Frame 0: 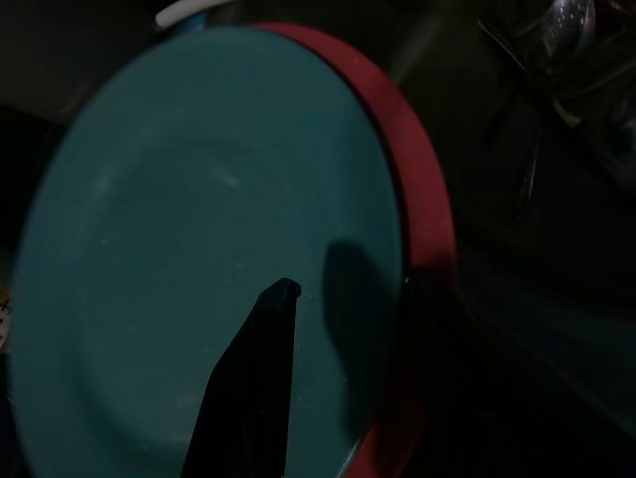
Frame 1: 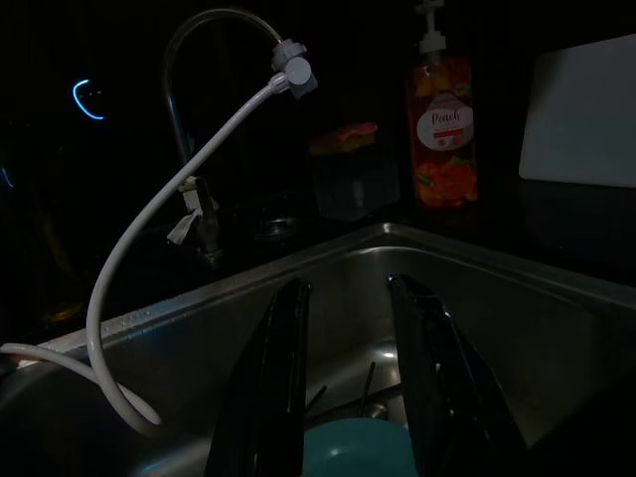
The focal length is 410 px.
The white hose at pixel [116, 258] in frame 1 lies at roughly 37.3 cm from the camera.
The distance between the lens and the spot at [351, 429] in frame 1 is 46.7 cm.
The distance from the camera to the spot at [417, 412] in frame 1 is 8.3 cm.
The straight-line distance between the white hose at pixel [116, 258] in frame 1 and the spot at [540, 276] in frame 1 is 42.1 cm.
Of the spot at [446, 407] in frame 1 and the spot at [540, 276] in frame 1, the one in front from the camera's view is the spot at [446, 407] in frame 1.
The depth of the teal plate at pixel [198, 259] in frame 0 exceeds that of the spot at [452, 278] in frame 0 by 6.5 cm.
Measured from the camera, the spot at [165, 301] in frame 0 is 17.3 cm away.
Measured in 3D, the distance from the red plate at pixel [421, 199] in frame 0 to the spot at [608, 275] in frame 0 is 24.5 cm.
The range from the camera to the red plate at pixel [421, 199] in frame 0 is 10.7 cm.
